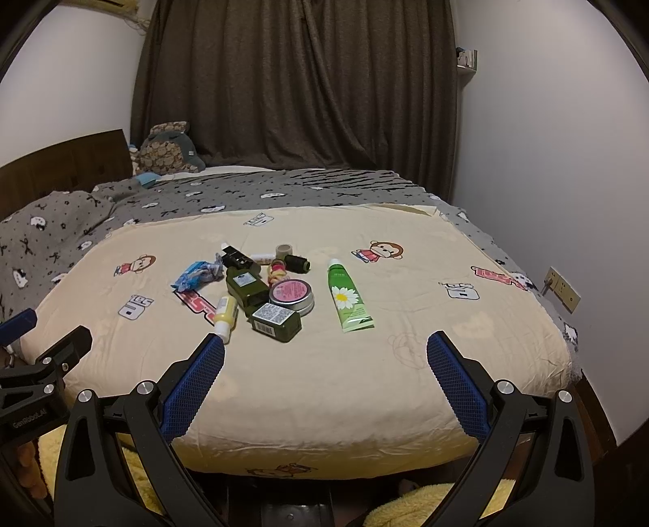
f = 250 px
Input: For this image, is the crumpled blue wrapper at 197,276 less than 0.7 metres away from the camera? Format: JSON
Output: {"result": true}
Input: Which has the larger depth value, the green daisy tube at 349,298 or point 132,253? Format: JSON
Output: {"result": "point 132,253"}
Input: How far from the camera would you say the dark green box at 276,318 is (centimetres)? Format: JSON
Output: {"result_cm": 31.5}
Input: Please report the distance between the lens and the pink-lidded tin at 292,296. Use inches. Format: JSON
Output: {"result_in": 14.2}
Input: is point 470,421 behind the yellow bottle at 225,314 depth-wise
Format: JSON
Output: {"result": false}
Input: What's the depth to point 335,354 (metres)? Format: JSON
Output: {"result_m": 0.298}
